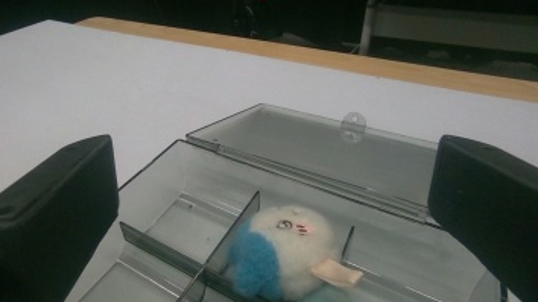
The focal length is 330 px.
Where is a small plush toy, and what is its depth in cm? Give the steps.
Position in the image: (286, 249)
Opposite edges: (231, 262), (338, 245)
Apparent size = √((338 − 231)² + (262 − 245)²) = 108 px
Physical size ≈ 5.1 cm
Distance = focal length × physical size ÷ apparent size = 330 × 5.1 ÷ 108 = 15.6 cm
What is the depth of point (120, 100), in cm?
35.7
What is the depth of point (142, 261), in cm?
19.2
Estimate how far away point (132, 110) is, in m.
0.340
